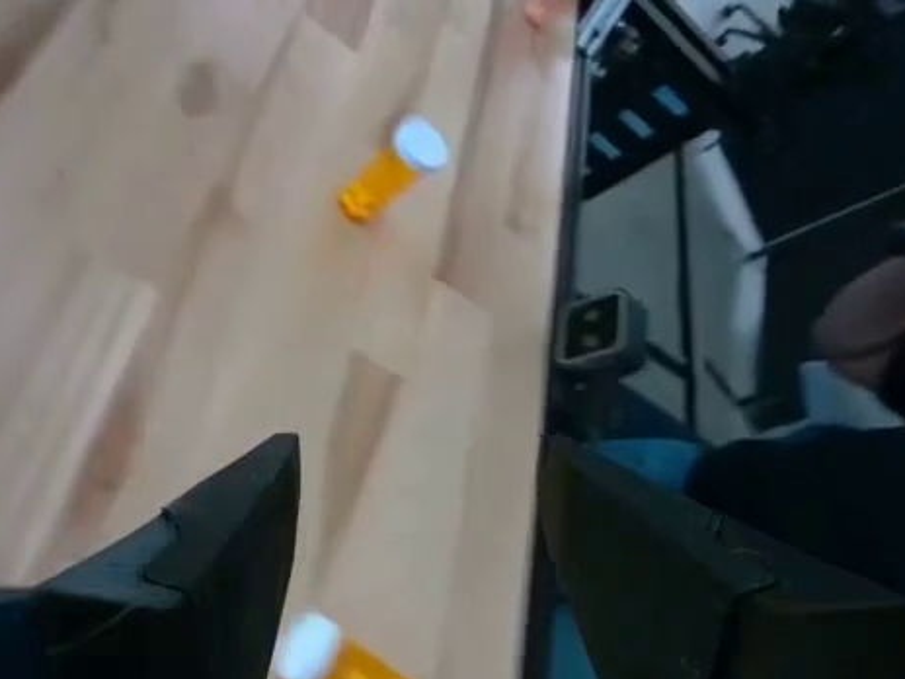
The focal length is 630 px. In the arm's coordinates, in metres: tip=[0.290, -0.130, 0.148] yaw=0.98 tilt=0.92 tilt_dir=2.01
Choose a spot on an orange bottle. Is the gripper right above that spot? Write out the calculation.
Orange bottle: pixel (414, 157)
Where the gripper would land: (155, 550)
Error right in the picture ≈ 0.080 m
Error up in the picture ≈ 0.177 m
Picture right, in the arm's axes = (cos(yaw), sin(yaw)) = (cos(0.98), sin(0.98)) = (0.557, 0.830)
Picture up, in the arm's axes = (-sin(yaw), cos(yaw)) = (-0.830, 0.557)
Move = error right · picture right + error up · picture up = 0.080 · (0.557, 0.830) + 0.177 · (-0.830, 0.557) = (-0.102, 0.165) m
Target = tip + move = (0.290, -0.130) + (-0.102, 0.165) = (0.188, 0.035) m
Length of the move = √((-0.102)² + 0.165²) = 0.194 m
Lined up (within 0.02 m)? 0.194 ≥ 0.02, so no
